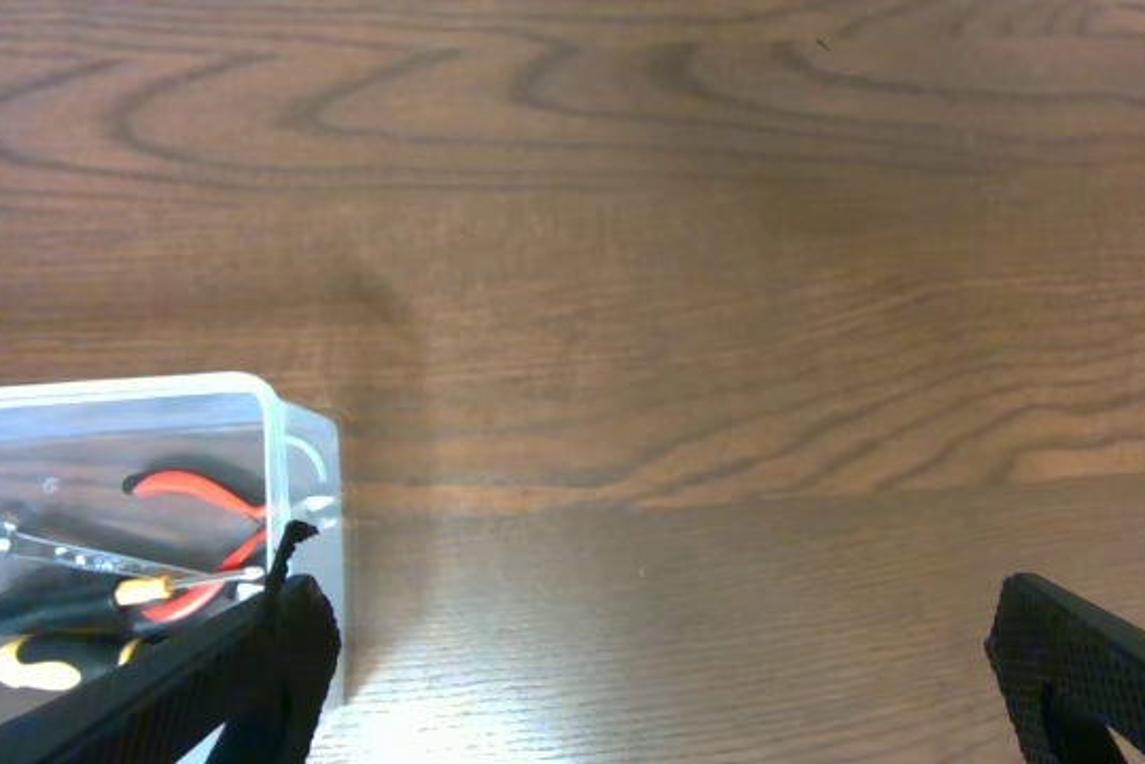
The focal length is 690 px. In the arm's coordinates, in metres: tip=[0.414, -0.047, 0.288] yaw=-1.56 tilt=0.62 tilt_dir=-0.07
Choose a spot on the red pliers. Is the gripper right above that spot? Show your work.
Red pliers: at (162, 484)
Going straight down, the gripper lands at: (628, 542)
Gap right in the image ≈ -0.254 m
Gap up in the image ≈ 0.030 m
Image right, in the arm's axes = (cos(yaw), sin(yaw)) = (cos(-1.56), sin(-1.56)) = (0.011, -1.000)
Image up, in the arm's axes = (-sin(yaw), cos(yaw)) = (1.000, 0.011)
Move = gap right × image right + gap up × image up = -0.254 × (0.011, -1.000) + 0.030 × (1.000, 0.011) = (0.027, 0.254) m
Target = tip + move = (0.414, -0.047) + (0.027, 0.254) = (0.441, 0.207) m
Distance to move = √(0.027² + 0.254²) = 0.255 m
Lined up (within 0.02 m)? 0.255 ≥ 0.02, so no
